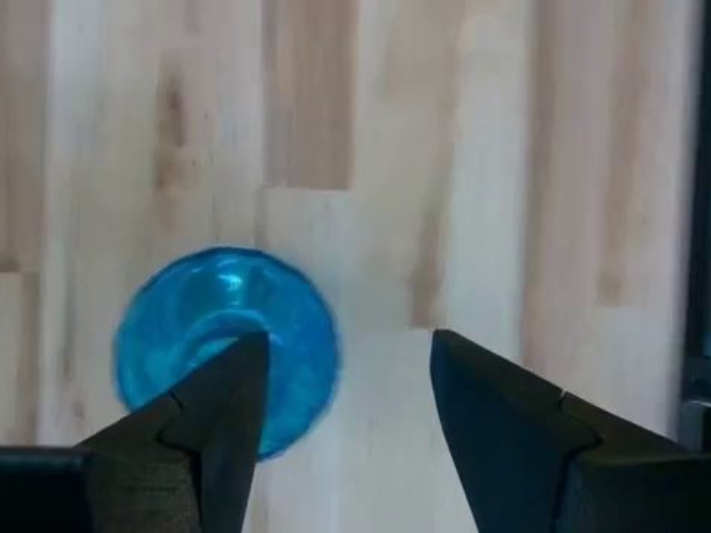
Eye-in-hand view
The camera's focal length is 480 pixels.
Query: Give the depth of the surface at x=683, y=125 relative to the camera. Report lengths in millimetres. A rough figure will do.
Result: From where the picture was taken, the surface at x=683, y=125 is about 267 mm away.
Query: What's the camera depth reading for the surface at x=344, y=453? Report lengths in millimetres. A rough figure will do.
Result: The surface at x=344, y=453 lies at roughly 225 mm from the camera.
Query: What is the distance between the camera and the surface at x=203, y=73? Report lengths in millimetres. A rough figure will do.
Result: The distance between the lens and the surface at x=203, y=73 is 206 mm.
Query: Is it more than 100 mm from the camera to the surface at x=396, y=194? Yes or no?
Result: Yes
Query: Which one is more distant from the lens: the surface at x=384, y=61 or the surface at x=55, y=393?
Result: Depth comparison of the surface at x=384, y=61 and the surface at x=55, y=393: the farther is the surface at x=384, y=61.
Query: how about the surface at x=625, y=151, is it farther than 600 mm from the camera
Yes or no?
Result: No
